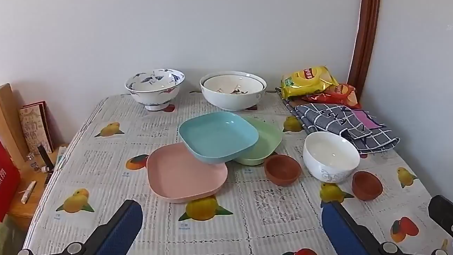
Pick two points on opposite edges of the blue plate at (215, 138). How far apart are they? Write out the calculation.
Physical span ≈ 13.9 cm
Edge pixels: (187, 147), (252, 125)
Apparent span = √((252 - 187)² + (147 - 125)²) = 69 px
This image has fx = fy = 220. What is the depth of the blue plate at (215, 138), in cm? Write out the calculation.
Distance = focal length · physical span / apparent span = 220 · 13.9 / 69 = 44.3 cm
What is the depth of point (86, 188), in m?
0.345
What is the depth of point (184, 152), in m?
0.432
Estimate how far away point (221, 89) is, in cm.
68.3
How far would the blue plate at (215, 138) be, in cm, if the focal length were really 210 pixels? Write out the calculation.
Distance = focal length · physical span / apparent span = 210 · 13.9 / 69 = 42.3 cm
